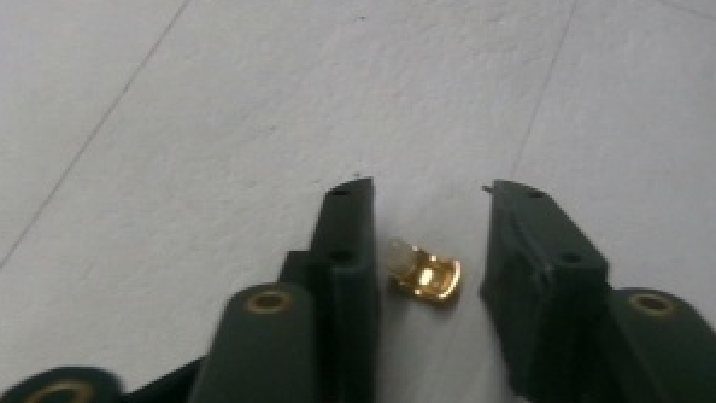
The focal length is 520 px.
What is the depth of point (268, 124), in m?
0.120
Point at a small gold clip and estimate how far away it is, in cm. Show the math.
Location: (425, 273)
Edge pixels: (387, 260), (457, 286)
Size in the image = √((457 - 387)² + (286 - 260)²) = 75 px
Real size ≈ 1.5 cm
Distance from the camera = focal length × real size / size in the image = 520 × 1.5 / 75 = 10.4 cm
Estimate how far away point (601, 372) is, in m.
0.076
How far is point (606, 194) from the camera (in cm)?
11.6
